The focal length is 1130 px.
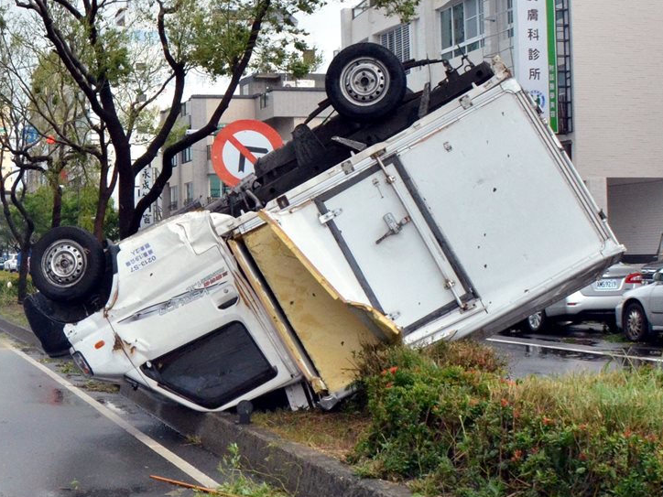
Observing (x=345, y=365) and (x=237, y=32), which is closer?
(x=345, y=365)

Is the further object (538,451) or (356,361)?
(356,361)

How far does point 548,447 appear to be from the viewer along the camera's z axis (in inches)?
215

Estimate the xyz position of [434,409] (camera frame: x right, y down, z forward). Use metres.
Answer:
(0.59, 0.93, 6.59)

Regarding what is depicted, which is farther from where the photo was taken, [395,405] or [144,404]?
[144,404]

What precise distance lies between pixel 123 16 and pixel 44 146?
1337cm

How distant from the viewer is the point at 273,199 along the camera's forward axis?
8.85 metres

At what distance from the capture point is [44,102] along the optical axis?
2702 centimetres

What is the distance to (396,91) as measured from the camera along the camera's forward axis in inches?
370

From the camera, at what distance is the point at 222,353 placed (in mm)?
9016

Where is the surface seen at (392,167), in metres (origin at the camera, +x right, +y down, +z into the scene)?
(0.48, -0.63, 8.86)

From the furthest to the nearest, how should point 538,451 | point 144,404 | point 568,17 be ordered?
point 568,17 > point 144,404 > point 538,451

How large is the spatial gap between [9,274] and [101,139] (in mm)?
18283

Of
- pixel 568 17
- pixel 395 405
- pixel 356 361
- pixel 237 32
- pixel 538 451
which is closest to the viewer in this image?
pixel 538 451

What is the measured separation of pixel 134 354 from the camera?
892 cm

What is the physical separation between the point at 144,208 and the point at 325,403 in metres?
11.9

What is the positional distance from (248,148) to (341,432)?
400 centimetres

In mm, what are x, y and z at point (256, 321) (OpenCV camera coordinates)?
(-583, 570, 8850)

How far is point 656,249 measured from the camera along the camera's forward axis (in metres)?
34.7

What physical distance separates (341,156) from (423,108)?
0.94m

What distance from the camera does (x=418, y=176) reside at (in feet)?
29.1

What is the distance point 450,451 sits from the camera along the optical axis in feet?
21.2

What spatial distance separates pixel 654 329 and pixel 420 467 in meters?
11.8
